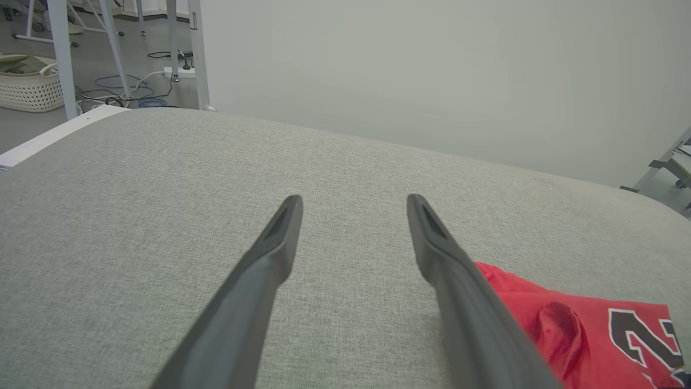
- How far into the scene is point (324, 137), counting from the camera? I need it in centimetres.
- 41.4 cm
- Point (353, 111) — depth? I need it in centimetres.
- 65.1 cm
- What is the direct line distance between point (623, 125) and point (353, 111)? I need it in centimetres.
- 65.2 cm
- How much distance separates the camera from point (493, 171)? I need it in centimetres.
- 42.8 cm
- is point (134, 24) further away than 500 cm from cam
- Nope
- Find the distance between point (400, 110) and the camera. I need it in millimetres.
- 638 mm
